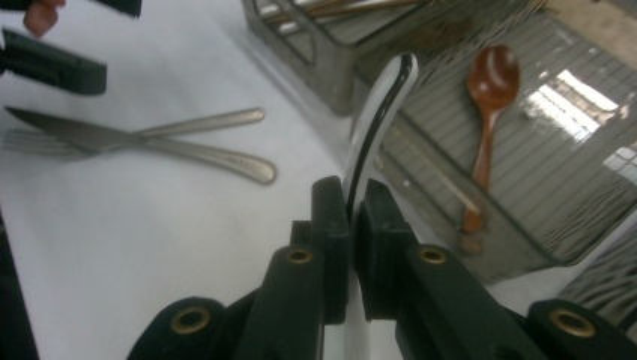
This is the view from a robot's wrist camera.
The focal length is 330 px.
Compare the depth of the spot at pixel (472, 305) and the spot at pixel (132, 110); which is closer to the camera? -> The spot at pixel (472, 305).
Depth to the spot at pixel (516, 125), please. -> 0.265 metres.
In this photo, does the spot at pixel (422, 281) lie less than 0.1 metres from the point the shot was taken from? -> Yes.
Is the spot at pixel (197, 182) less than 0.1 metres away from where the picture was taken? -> No.
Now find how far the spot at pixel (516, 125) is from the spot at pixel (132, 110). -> 0.323 metres.
